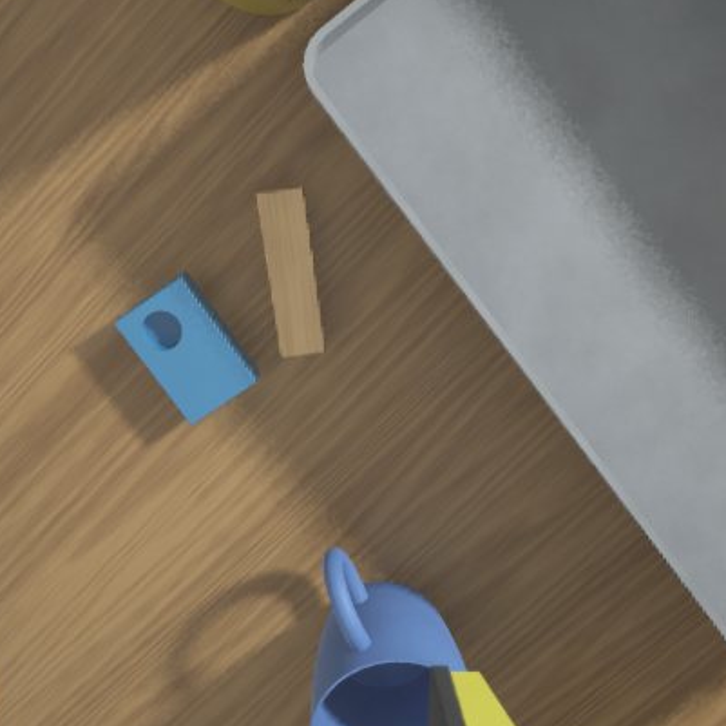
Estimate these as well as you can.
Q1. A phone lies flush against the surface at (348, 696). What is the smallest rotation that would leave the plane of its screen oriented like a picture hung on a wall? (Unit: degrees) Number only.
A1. 9

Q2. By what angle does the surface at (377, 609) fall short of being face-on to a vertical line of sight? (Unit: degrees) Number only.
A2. 84

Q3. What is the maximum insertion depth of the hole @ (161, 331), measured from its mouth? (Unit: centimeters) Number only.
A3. 1.0

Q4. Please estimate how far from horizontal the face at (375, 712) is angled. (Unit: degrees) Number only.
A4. 81

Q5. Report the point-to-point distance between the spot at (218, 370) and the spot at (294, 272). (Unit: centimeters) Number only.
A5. 6.2

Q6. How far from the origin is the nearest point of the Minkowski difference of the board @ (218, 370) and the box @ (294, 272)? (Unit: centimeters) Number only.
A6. 1.5

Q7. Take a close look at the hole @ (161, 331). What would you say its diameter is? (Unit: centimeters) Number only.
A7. 2.0

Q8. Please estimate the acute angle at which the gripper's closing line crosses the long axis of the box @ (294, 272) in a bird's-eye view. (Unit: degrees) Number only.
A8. 82

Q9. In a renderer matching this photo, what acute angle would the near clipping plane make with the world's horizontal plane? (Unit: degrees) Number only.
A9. 16

